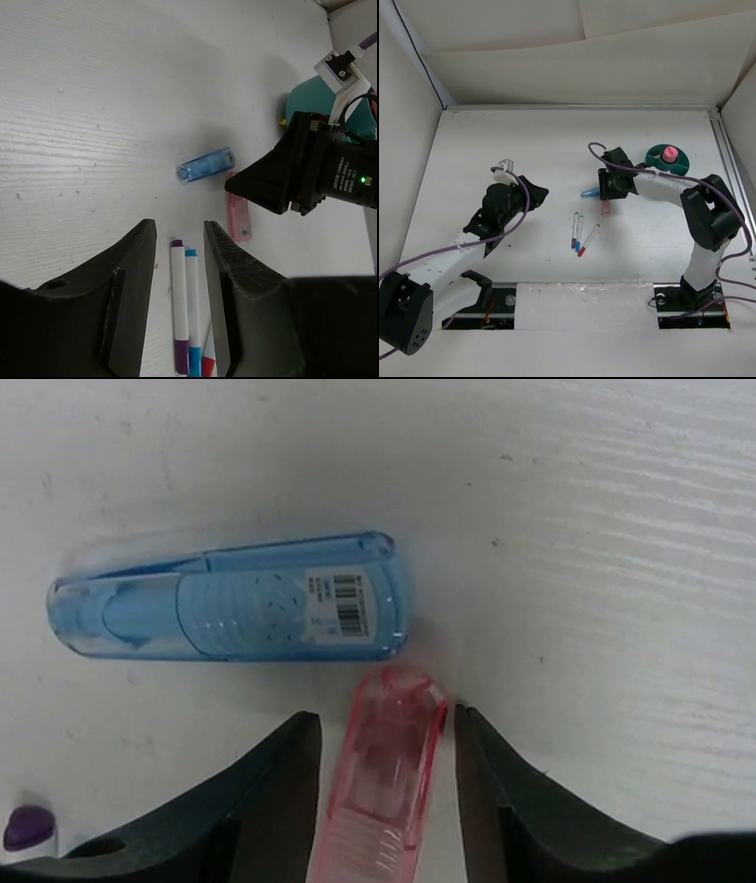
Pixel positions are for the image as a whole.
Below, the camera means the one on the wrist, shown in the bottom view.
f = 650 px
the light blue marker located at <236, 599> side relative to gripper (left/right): Left
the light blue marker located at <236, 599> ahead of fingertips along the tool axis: 12 millimeters
